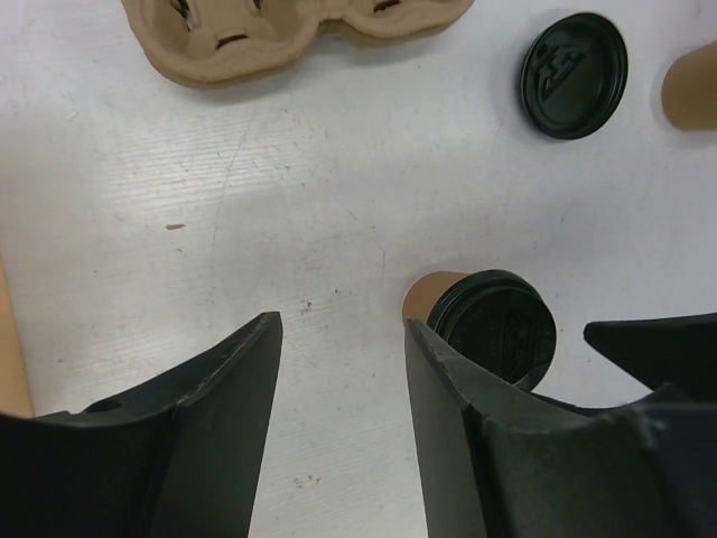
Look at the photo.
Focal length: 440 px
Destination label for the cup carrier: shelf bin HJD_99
Input: Compared with the spot seen at [493, 330], is the loose black lid seen at [574, 75] closer to the camera? Reply YES or NO.
Output: NO
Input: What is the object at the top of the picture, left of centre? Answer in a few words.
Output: A brown molded cup carrier
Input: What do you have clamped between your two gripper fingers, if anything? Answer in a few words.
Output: Nothing, the gripper is open
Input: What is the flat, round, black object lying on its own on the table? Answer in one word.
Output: Lid
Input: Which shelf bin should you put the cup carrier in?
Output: The cup carrier should go in shelf bin HJD_99.
